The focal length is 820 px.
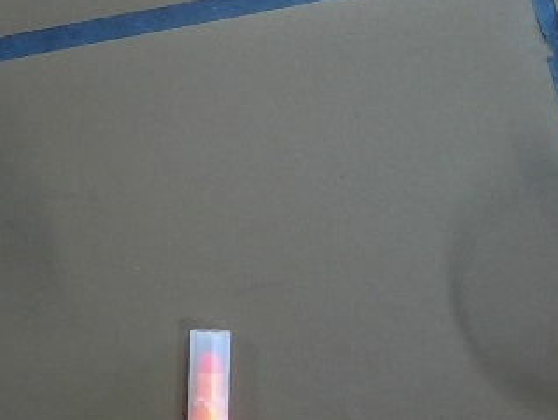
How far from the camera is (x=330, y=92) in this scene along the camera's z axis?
33.7 centimetres

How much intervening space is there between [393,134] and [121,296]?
0.128 m

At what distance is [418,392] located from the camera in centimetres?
33.3

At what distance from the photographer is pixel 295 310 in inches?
12.96

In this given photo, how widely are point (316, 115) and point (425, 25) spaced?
0.060m

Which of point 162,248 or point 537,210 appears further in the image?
point 537,210

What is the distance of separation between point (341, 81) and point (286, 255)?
0.245ft

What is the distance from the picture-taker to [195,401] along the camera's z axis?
1.035 feet

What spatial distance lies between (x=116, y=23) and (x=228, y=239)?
0.100m

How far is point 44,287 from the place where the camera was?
12.46 inches

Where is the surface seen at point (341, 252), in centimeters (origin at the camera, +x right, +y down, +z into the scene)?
(2.4, 1.6, 33.3)

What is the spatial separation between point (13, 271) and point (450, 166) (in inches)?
7.10

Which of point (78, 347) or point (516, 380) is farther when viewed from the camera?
point (516, 380)

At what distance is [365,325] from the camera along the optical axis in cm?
33.3

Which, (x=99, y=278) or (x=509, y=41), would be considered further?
(x=509, y=41)

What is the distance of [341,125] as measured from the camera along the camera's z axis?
0.337 metres

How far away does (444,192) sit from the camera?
340 millimetres

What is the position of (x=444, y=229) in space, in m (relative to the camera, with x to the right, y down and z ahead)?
(0.066, 0.007, 0.339)

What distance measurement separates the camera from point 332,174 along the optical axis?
1.099 feet

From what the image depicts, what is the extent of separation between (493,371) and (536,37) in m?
0.137

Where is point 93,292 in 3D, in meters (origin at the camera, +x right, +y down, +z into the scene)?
(-0.073, 0.033, 0.319)
